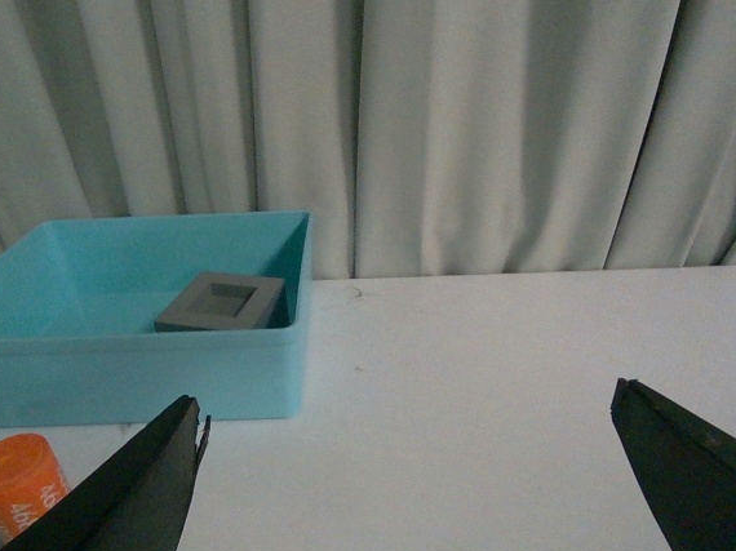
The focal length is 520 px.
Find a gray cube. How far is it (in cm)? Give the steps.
Location: (218, 301)
Edge pixels: (171, 302), (280, 299)
Size in the image = sqrt((280 - 171)^2 + (302 - 299)^2) = 109 px
True size ≈ 9.8 cm
Distance = focal length * true size / size in the image = 520 * 9.8 / 109 = 46.8 cm
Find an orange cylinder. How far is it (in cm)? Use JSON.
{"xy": [14, 479], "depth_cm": 30.5}
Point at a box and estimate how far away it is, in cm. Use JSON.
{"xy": [23, 327], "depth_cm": 54.0}
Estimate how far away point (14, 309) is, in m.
0.53
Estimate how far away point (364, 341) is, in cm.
54.9
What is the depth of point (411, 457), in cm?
41.6
